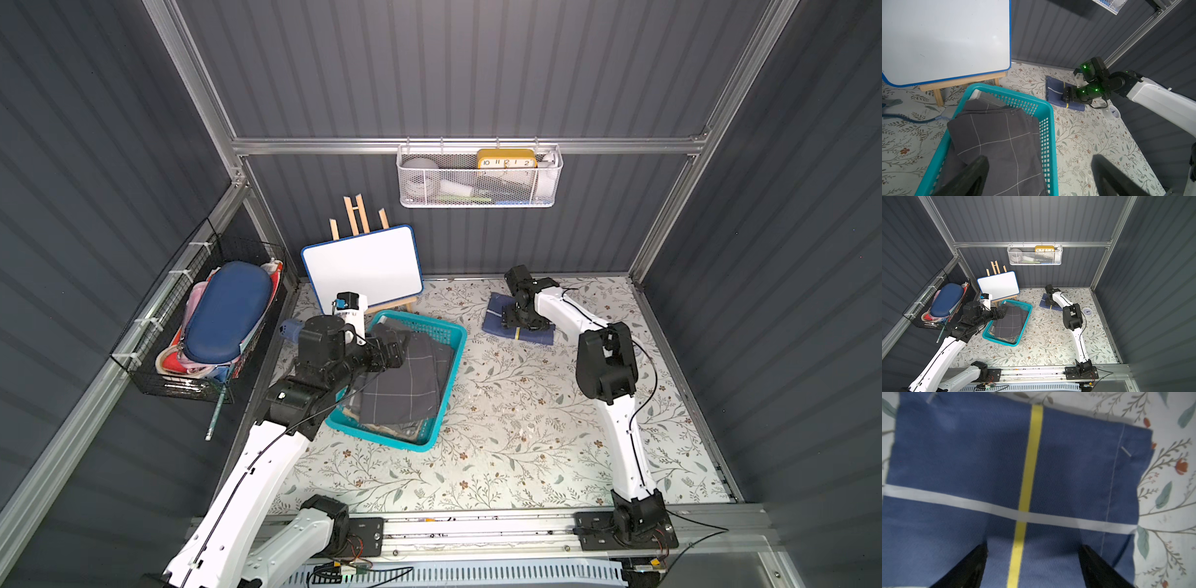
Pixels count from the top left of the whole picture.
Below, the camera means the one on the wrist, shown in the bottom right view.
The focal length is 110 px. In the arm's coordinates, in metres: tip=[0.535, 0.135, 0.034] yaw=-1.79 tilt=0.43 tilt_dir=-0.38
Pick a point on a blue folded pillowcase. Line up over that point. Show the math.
Blue folded pillowcase: at (949, 459)
Where the gripper would land: (1035, 550)
Error right in the image ≈ -0.068 m
Error up in the image ≈ 0.071 m
Image right, in the arm's axes = (cos(yaw), sin(yaw)) = (cos(-1.79), sin(-1.79)) = (-0.217, -0.976)
Image up, in the arm's axes = (-sin(yaw), cos(yaw)) = (0.976, -0.217)
Move = error right · image right + error up · image up = -0.068 · (-0.217, -0.976) + 0.071 · (0.976, -0.217) = (0.084, 0.051) m
Goal = tip + move = (0.535, 0.135) + (0.084, 0.051) = (0.619, 0.186) m
Distance to move = √(0.084² + 0.051²) = 0.098 m
Lined up already (within 0.02 m)? 0.098 ≥ 0.02, so no
